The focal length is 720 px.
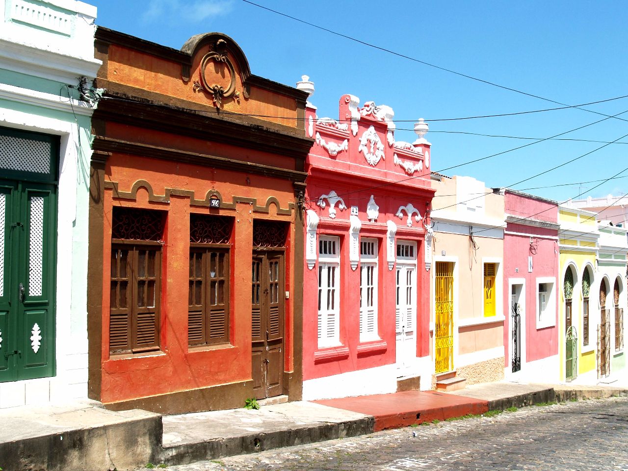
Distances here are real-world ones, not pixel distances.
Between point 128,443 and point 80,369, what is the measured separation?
1508 mm

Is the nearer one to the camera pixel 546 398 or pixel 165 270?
pixel 165 270

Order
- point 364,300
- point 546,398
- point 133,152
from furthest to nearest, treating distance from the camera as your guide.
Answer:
point 546,398 → point 364,300 → point 133,152

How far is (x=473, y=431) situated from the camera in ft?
37.6

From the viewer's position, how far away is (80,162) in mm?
8250

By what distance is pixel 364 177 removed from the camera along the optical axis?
42.3ft

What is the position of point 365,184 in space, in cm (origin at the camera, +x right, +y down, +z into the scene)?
(94, -92, 1303)

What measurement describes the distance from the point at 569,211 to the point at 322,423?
14.9 m

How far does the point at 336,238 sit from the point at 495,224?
633cm

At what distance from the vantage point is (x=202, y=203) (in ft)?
32.1

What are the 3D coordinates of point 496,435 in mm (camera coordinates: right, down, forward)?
(2787, 3057, 10953)

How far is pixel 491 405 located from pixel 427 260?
3.16 m

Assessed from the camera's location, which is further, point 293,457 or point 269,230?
point 269,230

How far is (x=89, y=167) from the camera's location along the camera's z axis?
27.4ft

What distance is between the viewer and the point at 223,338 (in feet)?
33.8

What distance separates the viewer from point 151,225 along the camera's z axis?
9305mm

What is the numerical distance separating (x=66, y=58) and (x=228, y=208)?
3.16 meters

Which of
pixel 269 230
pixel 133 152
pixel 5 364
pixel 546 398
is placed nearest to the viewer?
pixel 5 364

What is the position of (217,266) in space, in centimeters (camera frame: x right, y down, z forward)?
(-138, 44, 1021)

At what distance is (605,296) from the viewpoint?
2534 cm

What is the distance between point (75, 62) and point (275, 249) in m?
4.37

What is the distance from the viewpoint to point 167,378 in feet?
30.3

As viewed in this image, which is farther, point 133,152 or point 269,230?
point 269,230
